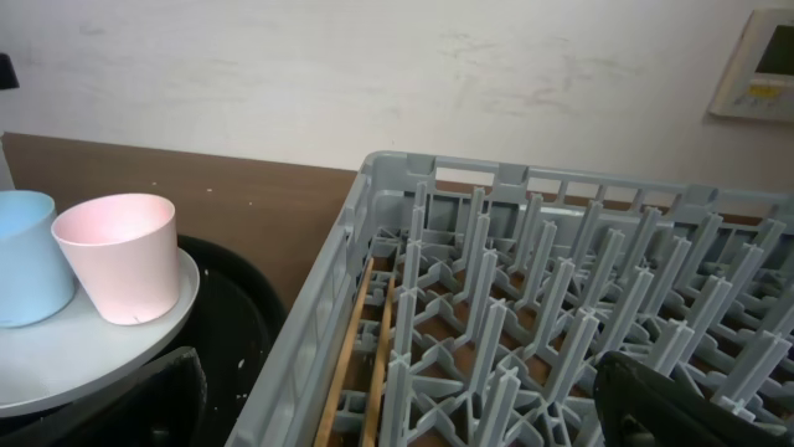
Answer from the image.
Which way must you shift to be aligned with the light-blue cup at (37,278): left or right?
left

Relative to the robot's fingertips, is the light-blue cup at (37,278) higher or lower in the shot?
higher

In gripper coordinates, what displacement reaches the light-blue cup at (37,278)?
left by 27.3 centimetres, down by 9.5 centimetres and forward by 18.6 centimetres

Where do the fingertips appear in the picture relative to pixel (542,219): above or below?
below

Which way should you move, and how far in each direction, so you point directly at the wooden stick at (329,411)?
left by 4.0 centimetres and down by 13.8 centimetres

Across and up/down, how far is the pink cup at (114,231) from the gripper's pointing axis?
left by 22.5 centimetres and down by 6.9 centimetres

